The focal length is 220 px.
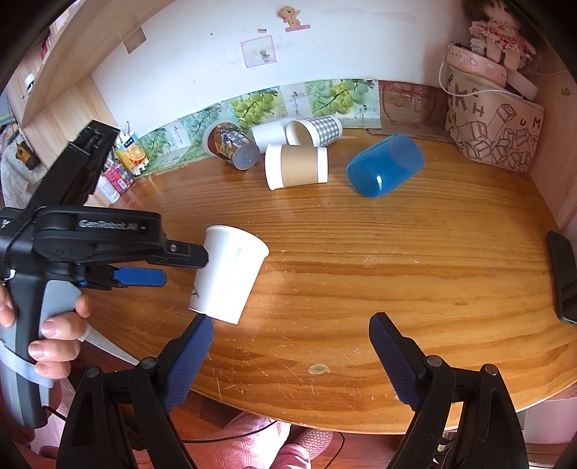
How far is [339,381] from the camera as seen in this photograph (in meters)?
0.17

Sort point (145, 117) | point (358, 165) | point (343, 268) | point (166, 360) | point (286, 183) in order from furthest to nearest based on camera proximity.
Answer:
point (145, 117) → point (286, 183) → point (358, 165) → point (343, 268) → point (166, 360)

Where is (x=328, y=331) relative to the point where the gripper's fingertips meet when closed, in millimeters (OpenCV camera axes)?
(34, 37, 73)

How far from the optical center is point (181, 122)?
0.49m

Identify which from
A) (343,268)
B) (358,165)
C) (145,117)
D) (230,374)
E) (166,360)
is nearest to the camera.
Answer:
(166,360)

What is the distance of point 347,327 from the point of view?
0.20 meters

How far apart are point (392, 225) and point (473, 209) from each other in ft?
0.46

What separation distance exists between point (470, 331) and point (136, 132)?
3.029 ft

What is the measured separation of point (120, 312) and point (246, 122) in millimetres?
507

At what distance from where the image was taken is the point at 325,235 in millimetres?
266

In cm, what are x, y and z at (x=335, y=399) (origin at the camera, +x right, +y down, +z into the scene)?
(3.8, 12.8, 16.5)

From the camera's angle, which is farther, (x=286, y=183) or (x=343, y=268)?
(x=286, y=183)

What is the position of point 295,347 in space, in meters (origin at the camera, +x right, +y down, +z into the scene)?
(0.004, 0.089, 0.201)

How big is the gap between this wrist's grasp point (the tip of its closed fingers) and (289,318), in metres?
0.10

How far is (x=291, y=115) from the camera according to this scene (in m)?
0.46

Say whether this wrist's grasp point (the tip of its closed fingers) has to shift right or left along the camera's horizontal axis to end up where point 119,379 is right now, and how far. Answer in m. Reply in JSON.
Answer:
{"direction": "left", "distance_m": 0.069}

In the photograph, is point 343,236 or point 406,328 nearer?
point 406,328

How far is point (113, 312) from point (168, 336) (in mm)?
152

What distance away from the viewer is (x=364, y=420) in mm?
148

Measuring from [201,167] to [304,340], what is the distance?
43.2 cm

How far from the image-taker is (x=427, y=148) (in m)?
0.33

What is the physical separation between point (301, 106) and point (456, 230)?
41.4 cm

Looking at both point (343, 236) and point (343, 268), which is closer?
point (343, 268)

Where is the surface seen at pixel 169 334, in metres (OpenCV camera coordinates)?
(-0.153, 0.100, 0.236)

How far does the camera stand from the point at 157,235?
0.10m

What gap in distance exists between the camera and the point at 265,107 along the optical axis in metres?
0.44

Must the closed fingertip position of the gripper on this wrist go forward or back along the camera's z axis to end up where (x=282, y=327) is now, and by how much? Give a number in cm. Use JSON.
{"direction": "forward", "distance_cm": 8.6}
